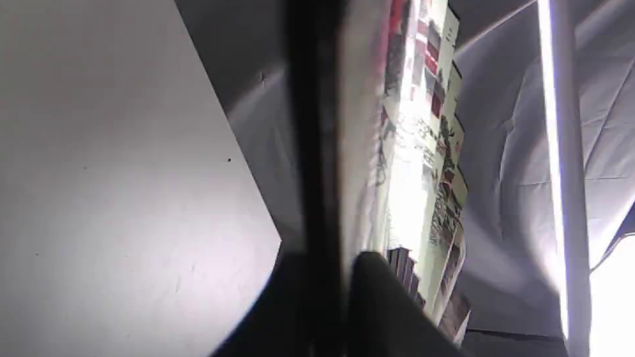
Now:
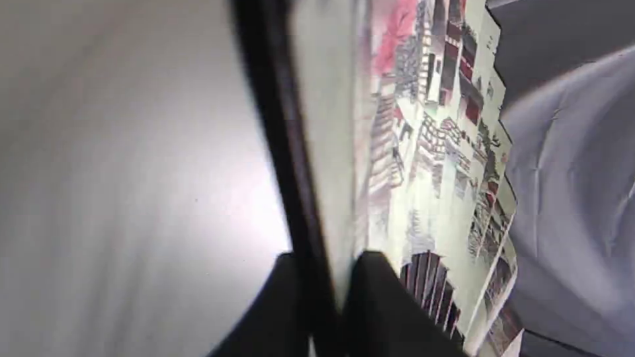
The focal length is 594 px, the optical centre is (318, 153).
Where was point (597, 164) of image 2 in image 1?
[466, 158]
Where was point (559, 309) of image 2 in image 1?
[475, 300]
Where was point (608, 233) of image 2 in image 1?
[494, 217]
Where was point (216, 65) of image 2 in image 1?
[26, 130]
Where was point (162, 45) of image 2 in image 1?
out of view
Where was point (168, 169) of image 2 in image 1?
out of view
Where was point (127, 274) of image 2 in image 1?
out of view
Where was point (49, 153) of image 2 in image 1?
out of view
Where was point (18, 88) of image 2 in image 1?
out of view
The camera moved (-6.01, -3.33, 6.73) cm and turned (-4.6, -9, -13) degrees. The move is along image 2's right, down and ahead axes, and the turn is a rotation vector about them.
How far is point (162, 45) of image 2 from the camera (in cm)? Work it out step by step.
Match in image 1: out of view, so can't triangulate
Depth by eye ≈ 32.3 cm
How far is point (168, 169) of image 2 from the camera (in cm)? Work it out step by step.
Match in image 1: out of view, so can't triangulate
Depth by eye ≈ 35.8 cm
